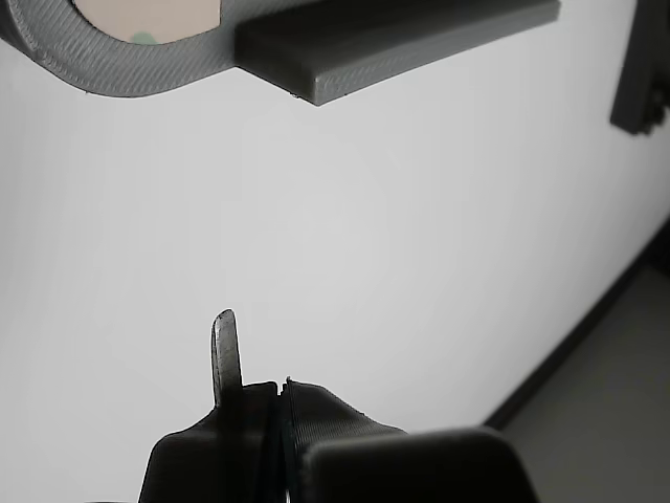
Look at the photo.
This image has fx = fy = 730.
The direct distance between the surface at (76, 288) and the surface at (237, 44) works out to 0.09 m.
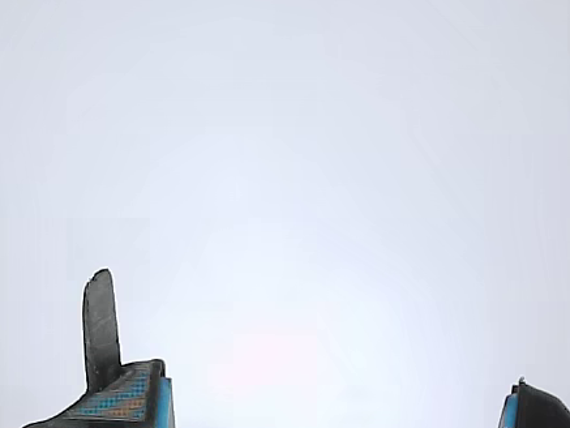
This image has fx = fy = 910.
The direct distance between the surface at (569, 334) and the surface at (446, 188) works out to 0.07 m.
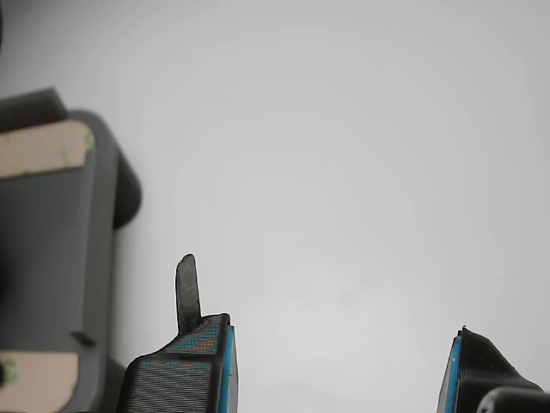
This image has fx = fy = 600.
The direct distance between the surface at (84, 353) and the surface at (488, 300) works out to 0.20 m.
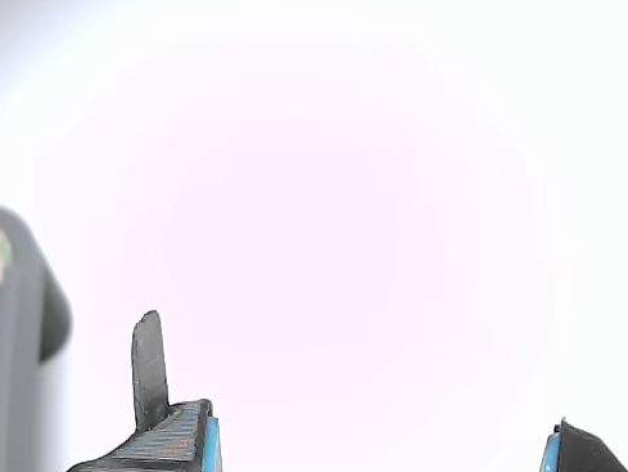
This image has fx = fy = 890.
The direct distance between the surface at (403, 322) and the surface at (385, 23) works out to 0.17 m.
